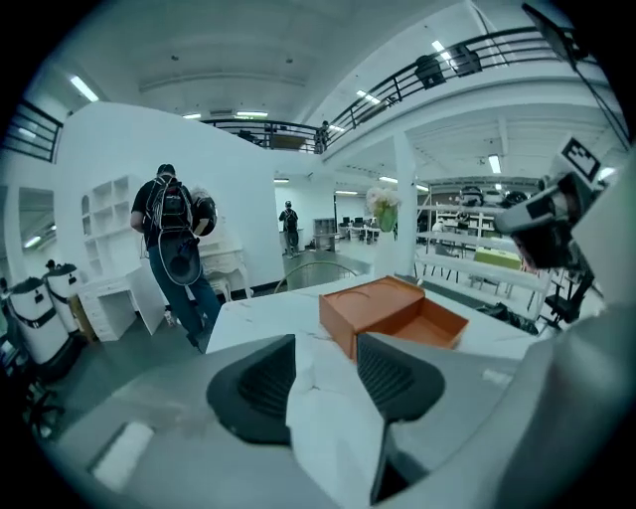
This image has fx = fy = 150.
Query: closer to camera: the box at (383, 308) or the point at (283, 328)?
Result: The box at (383, 308), I think.
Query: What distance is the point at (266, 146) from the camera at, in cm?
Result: 311.9cm or so.
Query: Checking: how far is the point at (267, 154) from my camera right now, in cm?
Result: It's roughly 183.7cm from the lens.
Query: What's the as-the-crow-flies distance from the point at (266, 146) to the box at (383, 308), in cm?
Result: Straight line: 434.4cm.
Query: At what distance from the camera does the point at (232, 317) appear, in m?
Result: Depth: 0.389m.
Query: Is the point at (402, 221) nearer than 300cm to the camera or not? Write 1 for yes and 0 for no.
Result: 1
